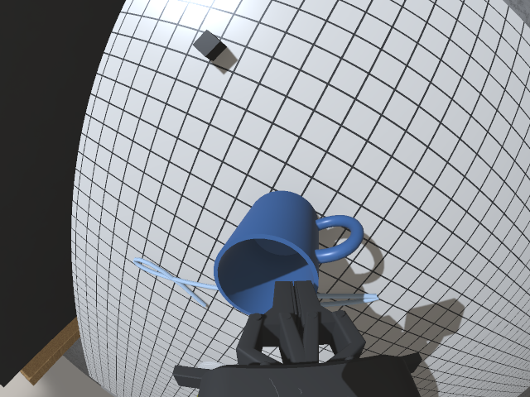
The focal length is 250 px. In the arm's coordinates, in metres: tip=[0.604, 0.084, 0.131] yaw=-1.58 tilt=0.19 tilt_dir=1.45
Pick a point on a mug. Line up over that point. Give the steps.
Mug: pixel (273, 259)
Where the gripper would land: (301, 231)
Error right in the image ≈ -0.026 m
Error up in the image ≈ -0.028 m
Image right, in the arm's axes = (cos(yaw), sin(yaw)) = (cos(-1.58), sin(-1.58)) = (-0.009, -1.000)
Image up, in the arm's axes = (-sin(yaw), cos(yaw)) = (1.000, -0.009)
Move = error right × image right + error up × image up = -0.026 × (-0.009, -1.000) + (-0.028) × (1.000, -0.009) = (-0.028, 0.026) m
Goal = tip + move = (0.604, 0.084) + (-0.028, 0.026) = (0.576, 0.110) m
Distance to move = √((-0.028)² + 0.026²) = 0.038 m
Already lined up (within 0.02 m)? 0.038 ≥ 0.02, so no
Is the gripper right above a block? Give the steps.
Block: pixel (209, 45)
Where the gripper would land: (301, 231)
Error right in the image ≈ -0.084 m
Error up in the image ≈ 0.174 m
Image right, in the arm's axes = (cos(yaw), sin(yaw)) = (cos(-1.58), sin(-1.58)) = (-0.009, -1.000)
Image up, in the arm's axes = (-sin(yaw), cos(yaw)) = (1.000, -0.009)
Move = error right × image right + error up × image up = -0.084 × (-0.009, -1.000) + 0.174 × (1.000, -0.009) = (0.175, 0.082) m
Goal = tip + move = (0.604, 0.084) + (0.175, 0.082) = (0.779, 0.166) m
Distance to move = √(0.175² + 0.082²) = 0.193 m
Lined up (within 0.02 m)? 0.193 ≥ 0.02, so no
